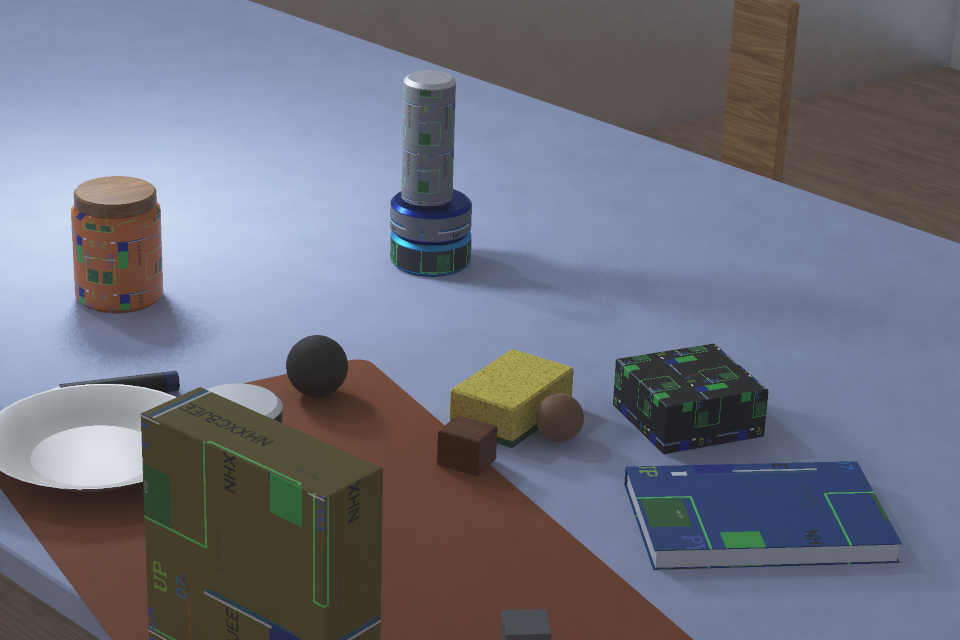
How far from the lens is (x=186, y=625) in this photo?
5.092 feet

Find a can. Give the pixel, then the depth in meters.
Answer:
[431,220], 2.204 meters

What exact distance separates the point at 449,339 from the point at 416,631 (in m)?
0.517

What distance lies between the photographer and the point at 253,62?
9.355 feet

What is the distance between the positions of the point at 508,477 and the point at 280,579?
0.420 metres

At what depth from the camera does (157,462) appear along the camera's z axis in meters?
1.514

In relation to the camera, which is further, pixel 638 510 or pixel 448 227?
pixel 448 227

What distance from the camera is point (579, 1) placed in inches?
199.29

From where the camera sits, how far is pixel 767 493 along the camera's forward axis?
1803 millimetres

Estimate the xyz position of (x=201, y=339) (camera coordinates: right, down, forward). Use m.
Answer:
(-0.269, 0.019, 2.079)

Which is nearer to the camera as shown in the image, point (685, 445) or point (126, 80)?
point (685, 445)

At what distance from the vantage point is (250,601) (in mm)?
1494

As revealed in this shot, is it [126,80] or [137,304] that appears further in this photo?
[126,80]

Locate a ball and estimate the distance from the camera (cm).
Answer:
(317,366), 194.1 cm

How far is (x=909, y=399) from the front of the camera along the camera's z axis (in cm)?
201.2

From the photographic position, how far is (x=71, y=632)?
3.229 m

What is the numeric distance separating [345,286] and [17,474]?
51.0 centimetres

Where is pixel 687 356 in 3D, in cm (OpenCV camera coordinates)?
(19.0, 3.3, 197.0)

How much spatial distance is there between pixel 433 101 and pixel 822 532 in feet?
2.160
